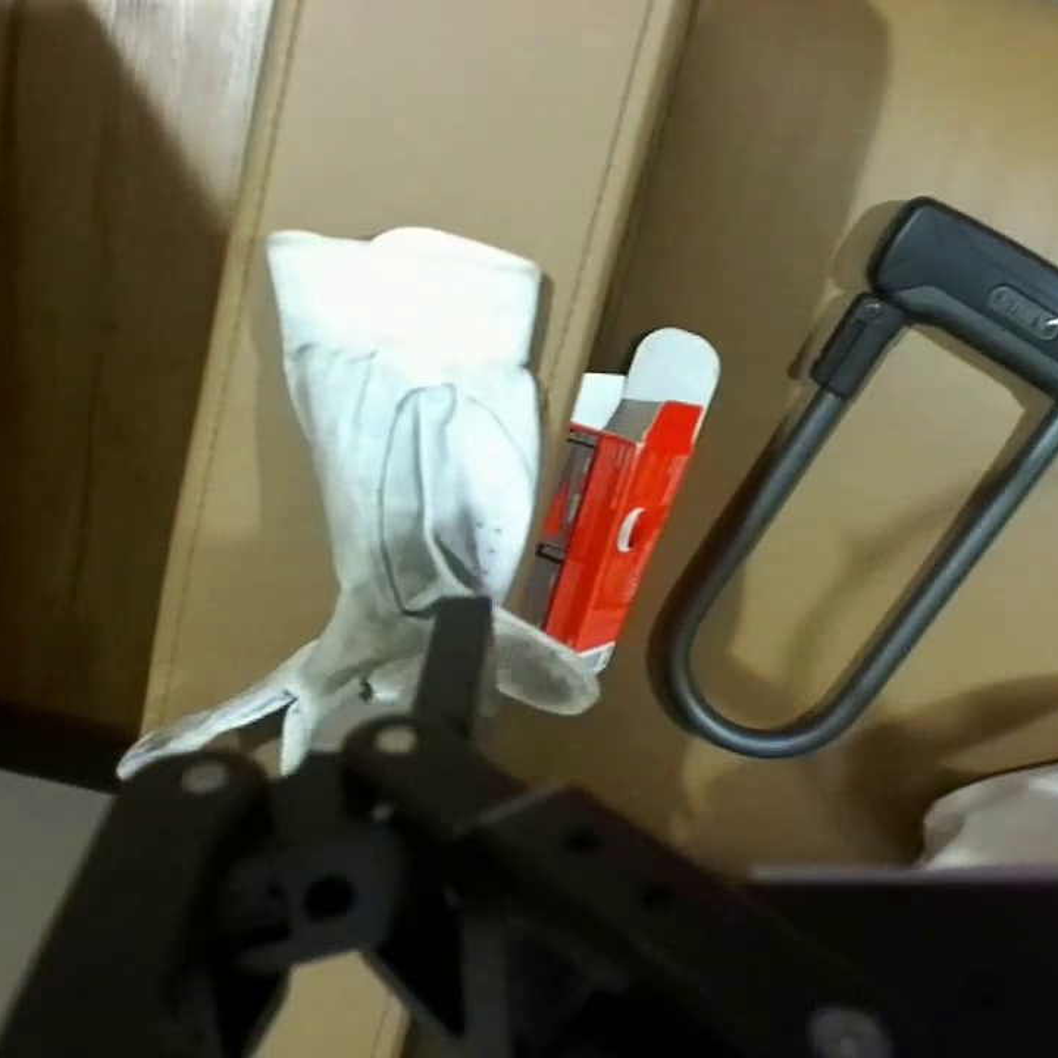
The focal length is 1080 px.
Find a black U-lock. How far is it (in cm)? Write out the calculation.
Pixel: (1014, 310)
Opposite edges: (757, 756), (1047, 261)
Apparent size = sqrt((1047 - 757)^2 + (756 - 261)^2) = 574 px
Actual size ≈ 27.8 cm
Distance from the camera = focal length * actual size / apparent size = 1080 * 27.8 / 574 = 52.3 cm
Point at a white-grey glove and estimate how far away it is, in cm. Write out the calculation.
Pixel: (420, 443)
Opposite edges: (347, 239), (360, 704)
Apparent size = sqrt((360 - 347)^2 + (704 - 239)^2) = 465 px
Actual size ≈ 12.3 cm
Distance from the camera = focal length * actual size / apparent size = 1080 * 12.3 / 465 = 28.6 cm
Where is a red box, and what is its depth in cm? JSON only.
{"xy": [622, 517], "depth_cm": 51.8}
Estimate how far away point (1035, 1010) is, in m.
0.081
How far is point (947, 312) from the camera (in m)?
0.493
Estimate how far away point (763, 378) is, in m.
0.523
